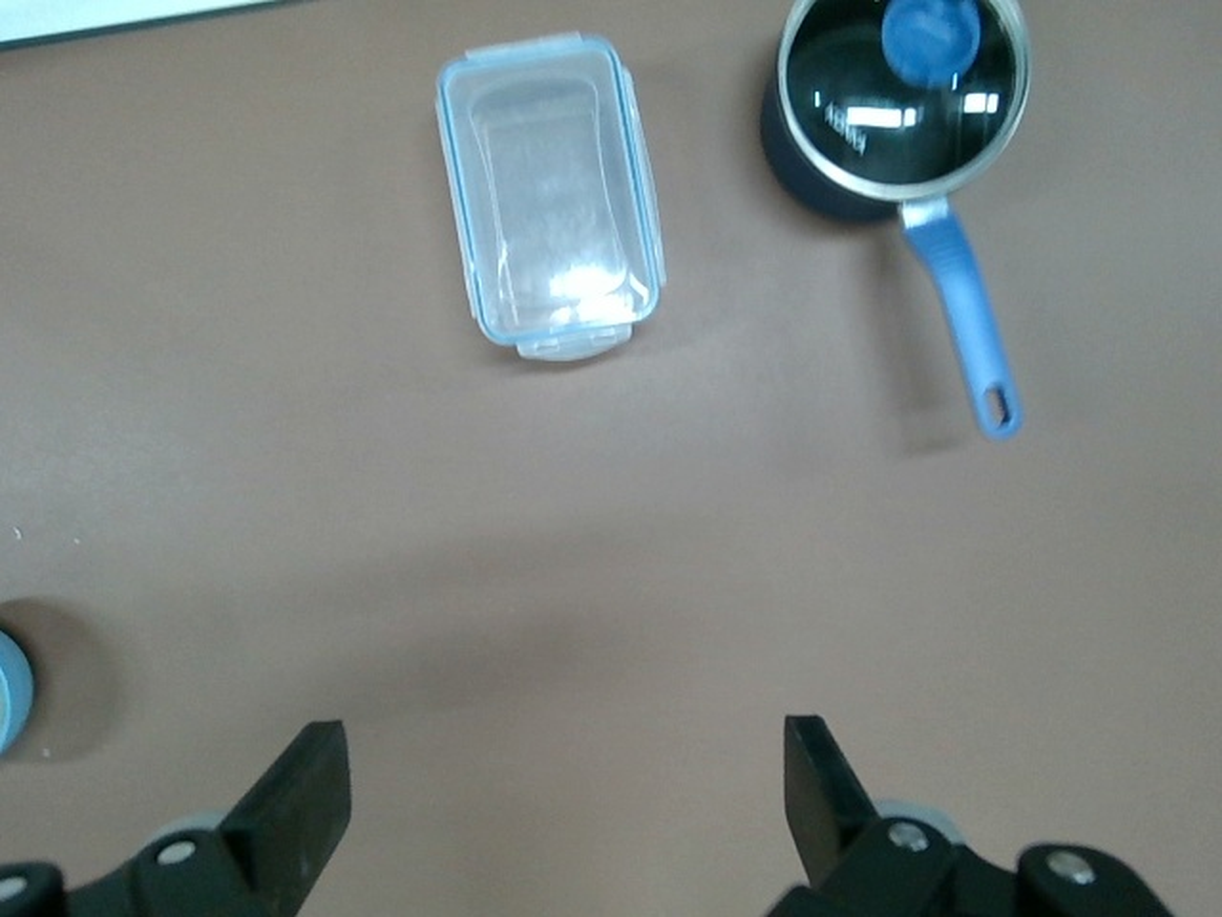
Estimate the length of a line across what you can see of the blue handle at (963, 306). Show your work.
Real span ≈ 17.5 cm
Opposite edges: (923, 201), (1012, 434)
Apparent span = sqrt((1012 - 923)^2 + (434 - 201)^2) = 249 px
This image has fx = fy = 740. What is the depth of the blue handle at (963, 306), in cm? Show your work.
Distance from the camera = focal length * real span / apparent span = 740 * 17.5 / 249 = 52.0 cm
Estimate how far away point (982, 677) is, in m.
0.60
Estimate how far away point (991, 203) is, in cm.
58.5
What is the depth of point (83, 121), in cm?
58.3
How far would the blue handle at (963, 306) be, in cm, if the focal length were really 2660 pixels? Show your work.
Distance from the camera = focal length * real span / apparent span = 2660 * 17.5 / 249 = 186.9 cm
